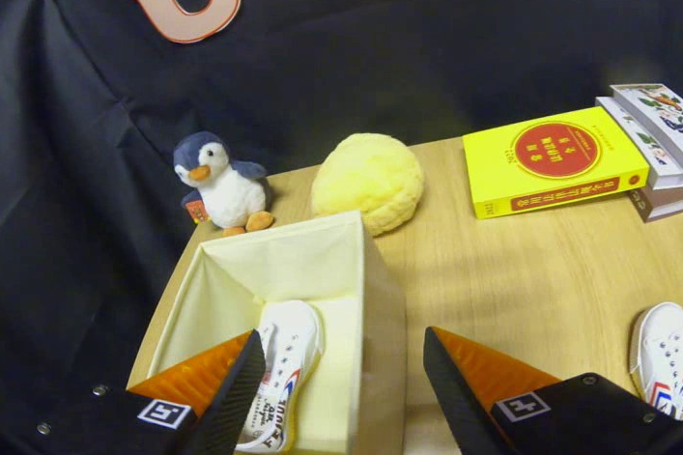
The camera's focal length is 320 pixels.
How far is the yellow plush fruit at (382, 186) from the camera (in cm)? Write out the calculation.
Physical size ≈ 14.2 cm
Opposite edges: (322, 165), (418, 199)
Size in the image = sqrt((418 - 322)^2 + (199 - 165)^2) = 102 px
Depth = focal length * physical size / size in the image = 320 * 14.2 / 102 = 44.5 cm
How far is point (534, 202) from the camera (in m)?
0.37
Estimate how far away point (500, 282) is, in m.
0.34
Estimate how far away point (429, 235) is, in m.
0.43
